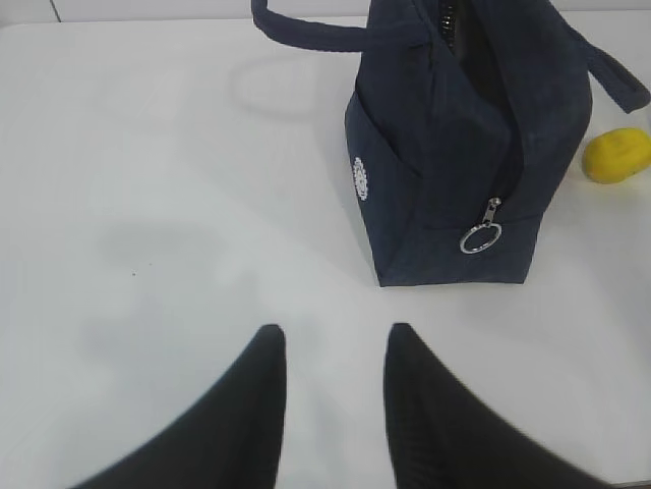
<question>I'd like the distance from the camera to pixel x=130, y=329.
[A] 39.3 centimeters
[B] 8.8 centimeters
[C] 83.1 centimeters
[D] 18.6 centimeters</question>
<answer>[A]</answer>
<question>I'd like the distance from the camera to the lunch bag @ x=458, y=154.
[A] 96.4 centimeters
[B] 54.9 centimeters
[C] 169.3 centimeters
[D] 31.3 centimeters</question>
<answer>[D]</answer>
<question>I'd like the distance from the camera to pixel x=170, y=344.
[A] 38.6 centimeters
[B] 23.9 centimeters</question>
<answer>[A]</answer>
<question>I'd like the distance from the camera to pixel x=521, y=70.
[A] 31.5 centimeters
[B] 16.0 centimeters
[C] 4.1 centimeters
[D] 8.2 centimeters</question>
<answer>[A]</answer>
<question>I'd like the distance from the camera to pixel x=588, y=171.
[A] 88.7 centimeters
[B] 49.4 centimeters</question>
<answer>[B]</answer>
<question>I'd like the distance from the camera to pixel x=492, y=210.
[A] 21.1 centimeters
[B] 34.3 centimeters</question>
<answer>[B]</answer>
